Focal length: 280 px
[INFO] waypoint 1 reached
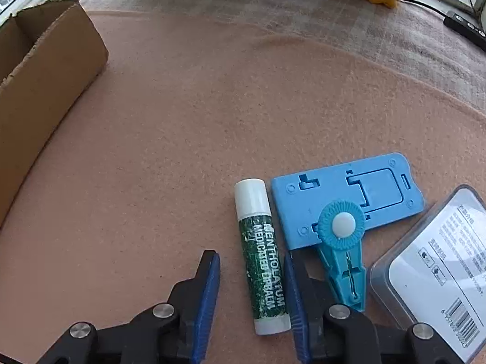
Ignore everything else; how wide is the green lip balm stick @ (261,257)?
1.5 centimetres
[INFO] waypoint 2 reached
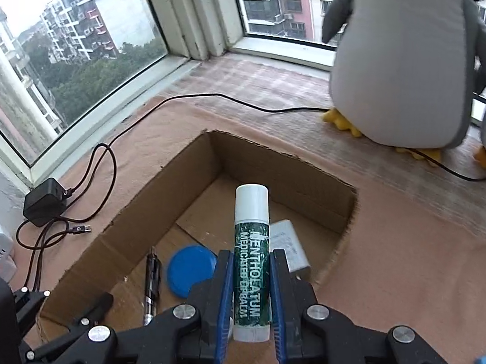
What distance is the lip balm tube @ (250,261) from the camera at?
11.3 centimetres
